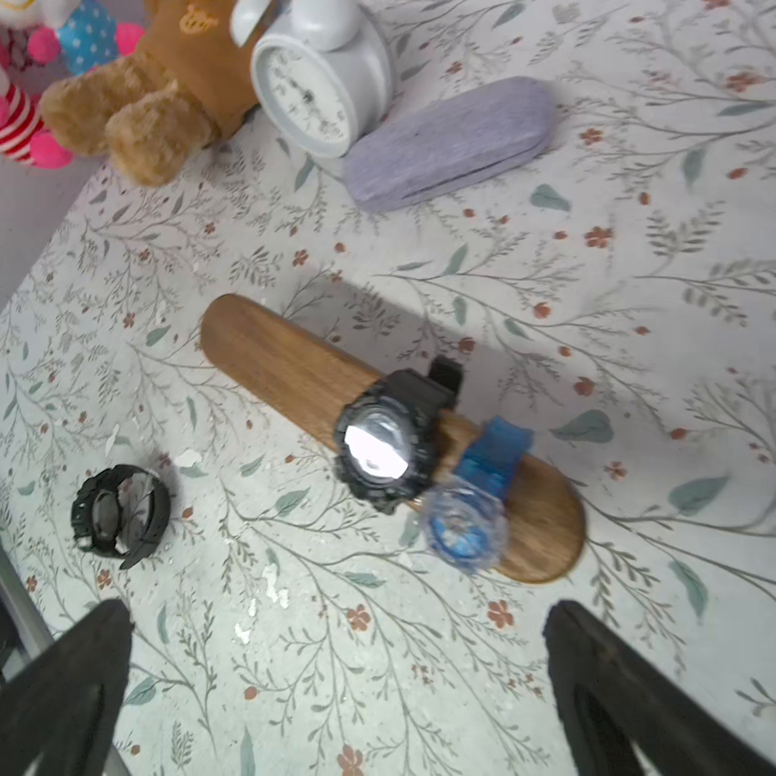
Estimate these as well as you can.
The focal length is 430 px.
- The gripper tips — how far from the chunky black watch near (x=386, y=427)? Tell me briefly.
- Something like 12 cm.
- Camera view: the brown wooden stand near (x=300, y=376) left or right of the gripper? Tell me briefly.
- The answer is left.
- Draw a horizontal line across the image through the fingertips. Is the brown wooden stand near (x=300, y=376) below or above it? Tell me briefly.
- The brown wooden stand near (x=300, y=376) appears above the fingertips in the image.
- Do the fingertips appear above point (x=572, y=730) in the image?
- Yes.
